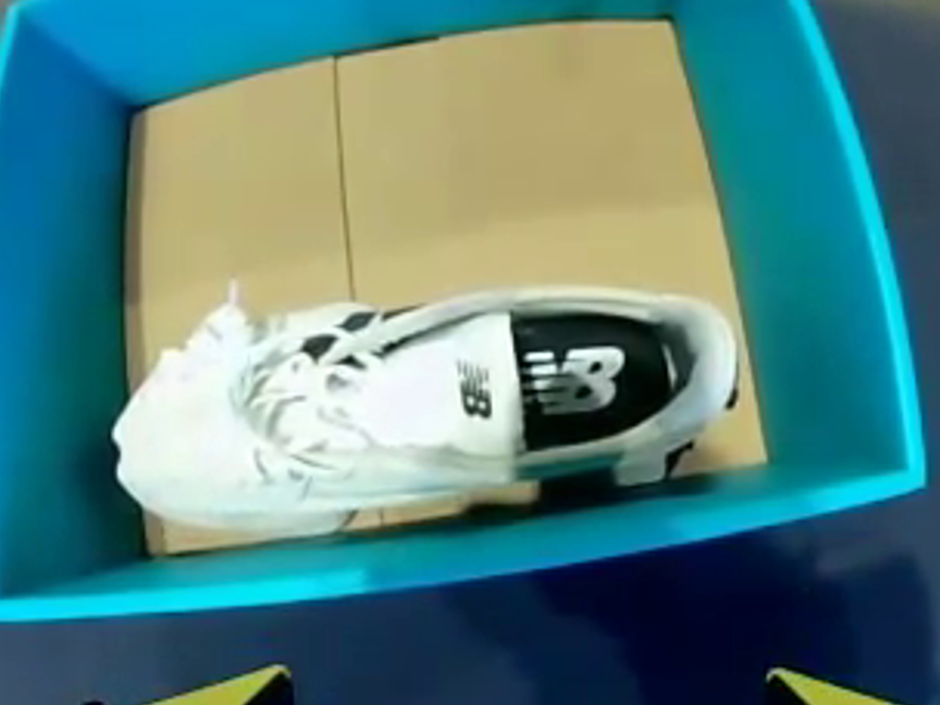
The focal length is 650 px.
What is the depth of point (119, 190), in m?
0.322
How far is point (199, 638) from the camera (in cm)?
32.9
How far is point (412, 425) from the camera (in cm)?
24.0
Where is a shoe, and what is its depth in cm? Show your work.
Location: (292, 425)
Endpoints: (423, 309), (430, 500)
Size in pixels = √((430 - 423)² + (500 - 309)²) = 191 px
Real size ≈ 7.2 cm
Distance = focal length · real size / size in pixels = 650 · 7.2 / 191 = 24.5 cm
